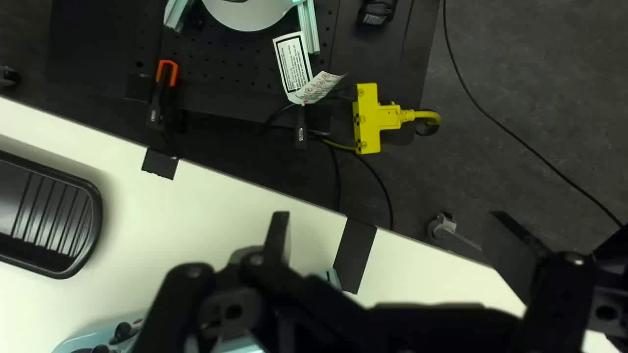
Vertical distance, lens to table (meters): 0.557
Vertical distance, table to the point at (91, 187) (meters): 0.024
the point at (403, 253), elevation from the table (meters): 0.000
